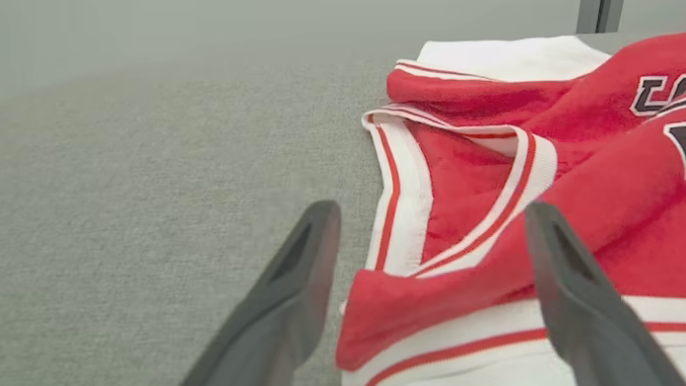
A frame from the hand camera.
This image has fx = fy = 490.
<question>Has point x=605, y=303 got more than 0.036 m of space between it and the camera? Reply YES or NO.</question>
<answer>YES</answer>
